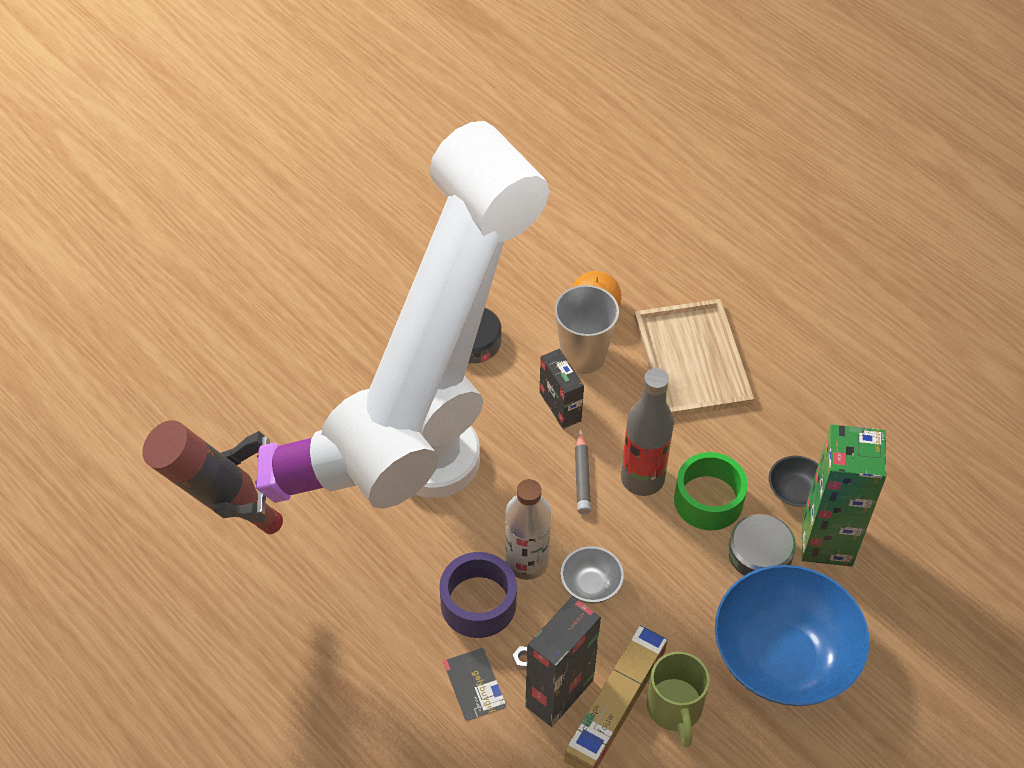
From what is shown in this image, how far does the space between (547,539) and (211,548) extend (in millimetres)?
447

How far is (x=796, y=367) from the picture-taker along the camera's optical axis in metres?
2.275

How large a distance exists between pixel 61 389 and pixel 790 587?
1.038 meters

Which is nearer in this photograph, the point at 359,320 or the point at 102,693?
the point at 102,693

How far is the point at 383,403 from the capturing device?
1.792m

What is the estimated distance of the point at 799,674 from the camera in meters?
1.996

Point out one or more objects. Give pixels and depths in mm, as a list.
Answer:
- card (474, 684): 1989 mm
- box (615, 700): 1939 mm

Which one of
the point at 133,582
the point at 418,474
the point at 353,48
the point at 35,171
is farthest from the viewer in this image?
the point at 353,48

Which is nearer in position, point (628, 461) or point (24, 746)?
point (24, 746)

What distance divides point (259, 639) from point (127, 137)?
91.7 cm

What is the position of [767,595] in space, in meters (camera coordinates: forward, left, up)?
(2.037, -0.325, -0.269)

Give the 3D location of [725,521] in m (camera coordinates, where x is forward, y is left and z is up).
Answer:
(2.107, -0.281, -0.181)

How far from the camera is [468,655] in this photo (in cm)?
201.1

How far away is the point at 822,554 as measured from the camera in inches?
81.59

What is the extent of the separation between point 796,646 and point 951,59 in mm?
1127

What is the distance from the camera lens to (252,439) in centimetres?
189.9

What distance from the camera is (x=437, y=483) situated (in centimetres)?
211.8

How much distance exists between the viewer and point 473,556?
2040 millimetres
